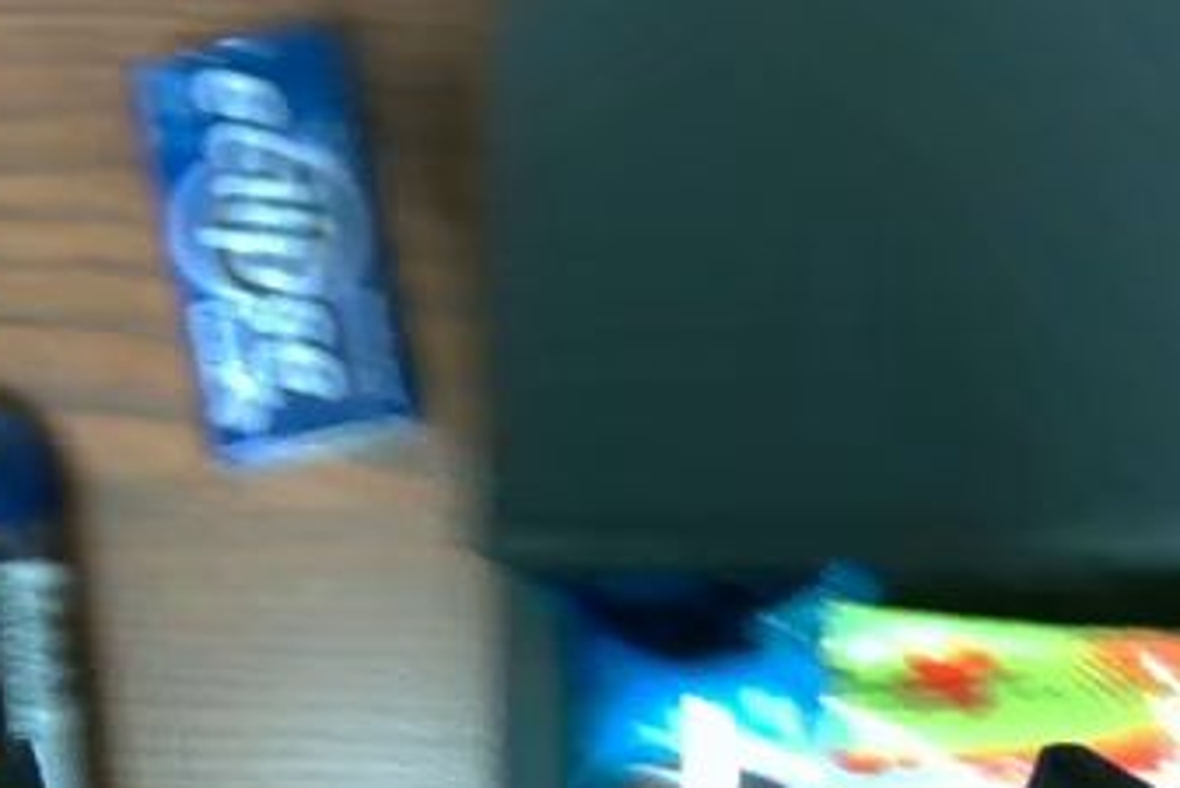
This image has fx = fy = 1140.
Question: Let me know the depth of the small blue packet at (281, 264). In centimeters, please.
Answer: 20.5cm

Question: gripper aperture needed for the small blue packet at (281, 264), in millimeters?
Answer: 38mm

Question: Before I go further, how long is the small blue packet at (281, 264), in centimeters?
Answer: 7.8cm

